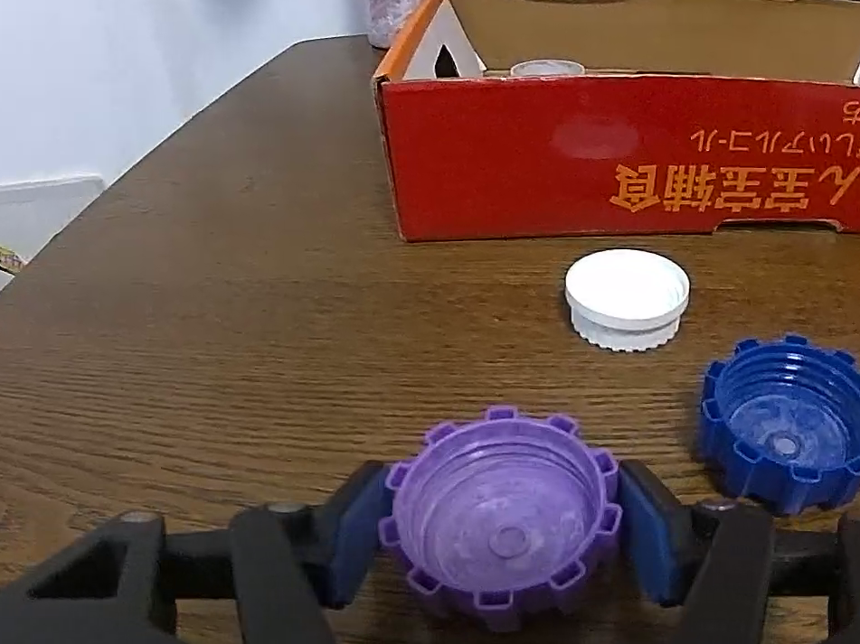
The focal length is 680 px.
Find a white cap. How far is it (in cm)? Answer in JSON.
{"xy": [626, 296], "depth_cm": 21.0}
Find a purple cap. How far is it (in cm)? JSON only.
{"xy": [500, 525], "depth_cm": 13.7}
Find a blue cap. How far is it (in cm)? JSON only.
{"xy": [797, 431], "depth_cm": 16.6}
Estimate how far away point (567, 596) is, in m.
0.122
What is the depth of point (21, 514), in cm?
16.1
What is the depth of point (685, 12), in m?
0.416
